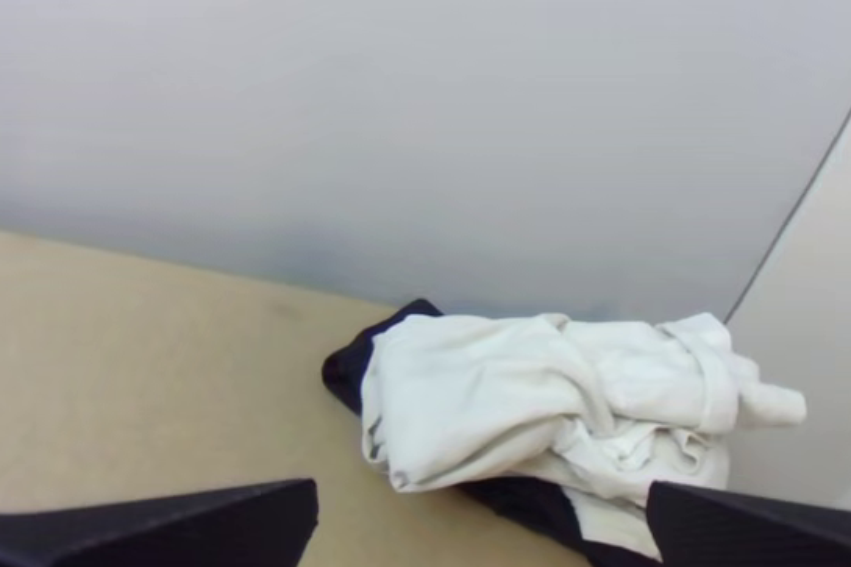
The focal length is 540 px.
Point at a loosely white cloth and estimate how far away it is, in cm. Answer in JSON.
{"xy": [592, 405], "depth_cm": 32.2}
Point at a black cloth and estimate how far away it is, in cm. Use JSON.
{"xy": [523, 499], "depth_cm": 36.0}
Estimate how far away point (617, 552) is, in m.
0.346
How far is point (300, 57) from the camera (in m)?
0.417
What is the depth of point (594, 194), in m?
0.576
